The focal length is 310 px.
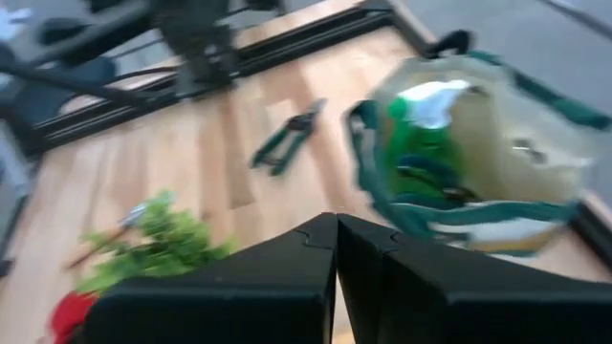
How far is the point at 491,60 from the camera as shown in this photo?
0.919ft

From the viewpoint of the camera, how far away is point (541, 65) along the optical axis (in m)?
1.597

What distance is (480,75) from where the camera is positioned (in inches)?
11.08

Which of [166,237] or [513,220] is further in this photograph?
[166,237]

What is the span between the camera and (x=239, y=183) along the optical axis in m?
0.455

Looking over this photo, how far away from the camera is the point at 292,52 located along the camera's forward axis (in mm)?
598

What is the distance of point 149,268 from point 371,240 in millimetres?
215

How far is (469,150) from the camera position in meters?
0.301

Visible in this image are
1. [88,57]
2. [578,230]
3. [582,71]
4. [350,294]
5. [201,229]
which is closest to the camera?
[350,294]

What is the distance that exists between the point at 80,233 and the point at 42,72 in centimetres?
28.2

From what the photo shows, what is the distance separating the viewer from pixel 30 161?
1.932ft

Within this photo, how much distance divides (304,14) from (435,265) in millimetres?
731

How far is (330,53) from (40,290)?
0.587m

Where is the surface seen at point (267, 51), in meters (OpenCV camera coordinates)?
(-0.080, -0.247, 0.623)

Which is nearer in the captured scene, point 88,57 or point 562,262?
point 562,262

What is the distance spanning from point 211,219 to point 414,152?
0.285 metres

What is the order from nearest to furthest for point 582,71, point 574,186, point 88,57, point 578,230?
point 574,186, point 578,230, point 88,57, point 582,71

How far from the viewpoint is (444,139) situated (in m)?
0.300

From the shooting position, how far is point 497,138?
0.276 m

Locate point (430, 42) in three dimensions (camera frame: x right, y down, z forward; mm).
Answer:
(204, -217, 509)

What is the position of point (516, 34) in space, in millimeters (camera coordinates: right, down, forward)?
(1208, -801, 1773)

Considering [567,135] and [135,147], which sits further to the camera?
[135,147]

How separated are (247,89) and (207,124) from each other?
0.102 metres
